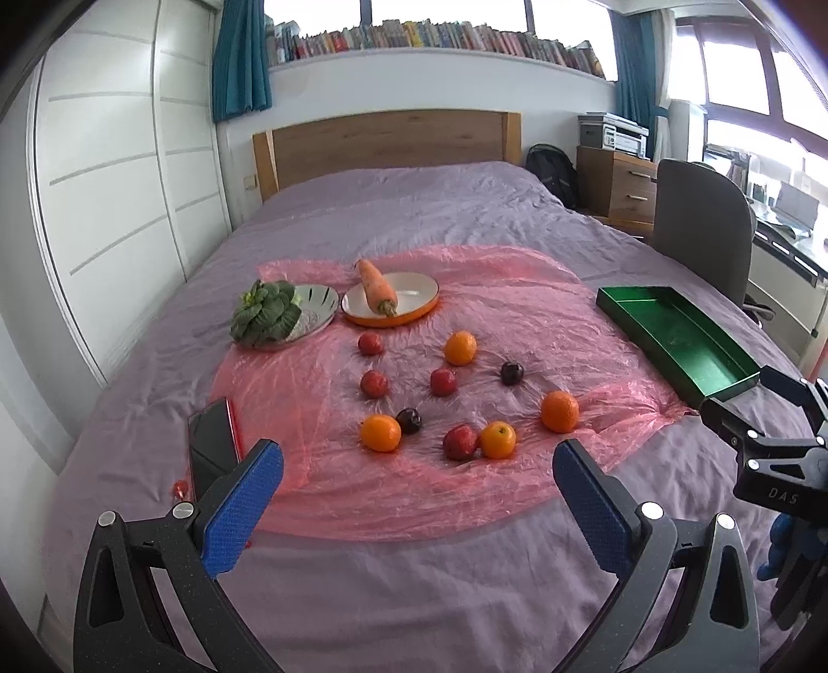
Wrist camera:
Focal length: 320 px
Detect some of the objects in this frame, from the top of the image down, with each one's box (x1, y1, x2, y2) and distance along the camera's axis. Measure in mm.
1. white printer: [578, 112, 649, 158]; 1321 mm
2. black backpack: [525, 144, 579, 209]; 1535 mm
3. pink plastic sheet: [211, 246, 690, 540]; 433 mm
4. orange carrot: [357, 259, 397, 317]; 490 mm
5. white orange plate: [341, 272, 439, 328]; 557 mm
6. green leafy vegetable: [230, 280, 301, 348]; 441 mm
7. orange fruit: [444, 331, 477, 366]; 395 mm
8. orange fruit: [540, 390, 580, 434]; 305 mm
9. black smartphone: [188, 398, 241, 502]; 304 mm
10. orange fruit: [360, 414, 402, 452]; 307 mm
11. orange fruit: [479, 421, 517, 459]; 288 mm

